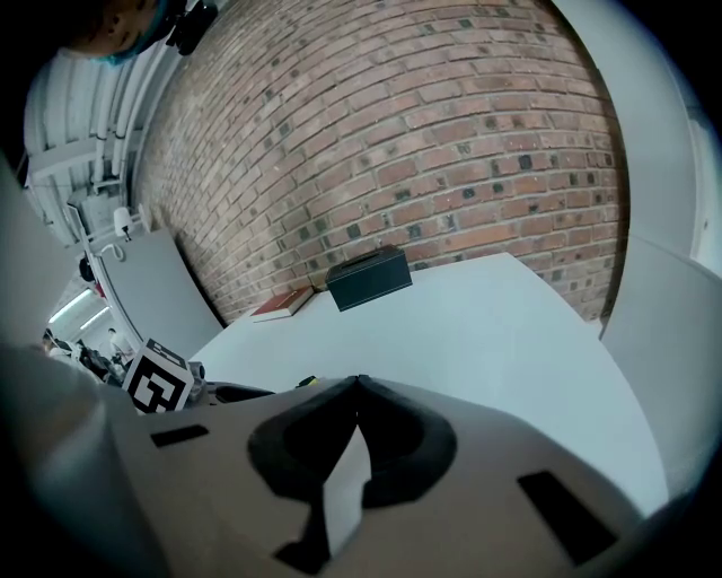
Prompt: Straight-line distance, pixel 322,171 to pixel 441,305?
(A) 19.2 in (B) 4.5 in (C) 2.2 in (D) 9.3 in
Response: A

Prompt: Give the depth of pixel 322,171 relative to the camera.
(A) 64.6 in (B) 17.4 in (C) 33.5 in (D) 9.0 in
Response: B

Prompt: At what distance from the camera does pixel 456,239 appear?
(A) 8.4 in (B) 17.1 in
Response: B

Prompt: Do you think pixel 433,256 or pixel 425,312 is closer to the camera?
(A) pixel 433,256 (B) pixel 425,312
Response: B

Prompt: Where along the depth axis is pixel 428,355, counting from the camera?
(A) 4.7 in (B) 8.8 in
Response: B

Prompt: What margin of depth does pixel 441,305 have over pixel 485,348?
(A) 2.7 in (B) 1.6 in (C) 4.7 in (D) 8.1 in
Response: C

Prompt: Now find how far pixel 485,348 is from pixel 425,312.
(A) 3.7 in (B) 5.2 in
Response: B

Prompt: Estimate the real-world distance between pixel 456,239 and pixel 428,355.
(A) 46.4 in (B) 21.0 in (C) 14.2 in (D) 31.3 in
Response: C

